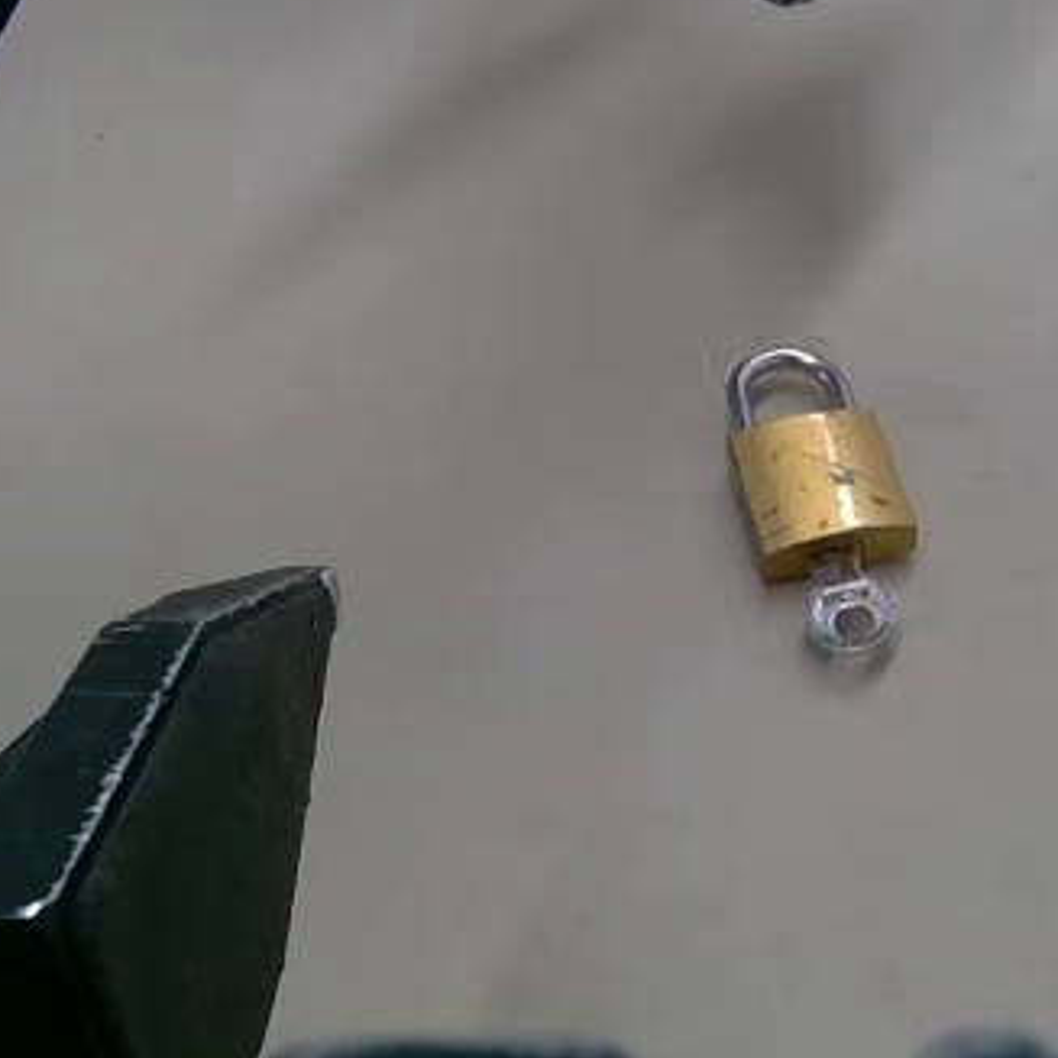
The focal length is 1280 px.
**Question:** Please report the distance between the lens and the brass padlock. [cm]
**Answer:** 18.0

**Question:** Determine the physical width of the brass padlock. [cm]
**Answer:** 2.2

